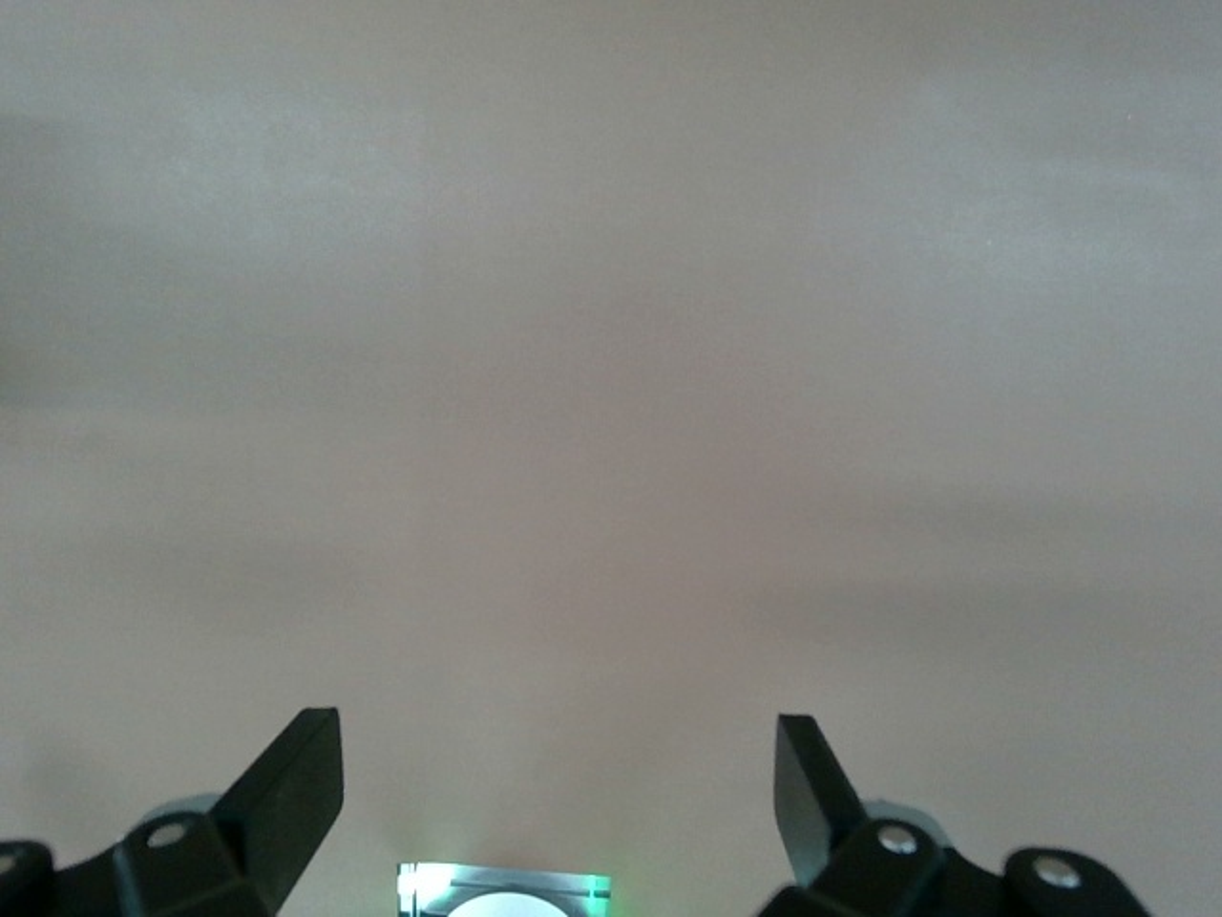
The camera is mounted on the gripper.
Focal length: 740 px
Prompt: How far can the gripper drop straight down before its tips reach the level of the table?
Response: 42.5 centimetres

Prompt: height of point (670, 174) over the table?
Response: 0.0 centimetres

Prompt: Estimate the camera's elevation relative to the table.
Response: 57.2 centimetres

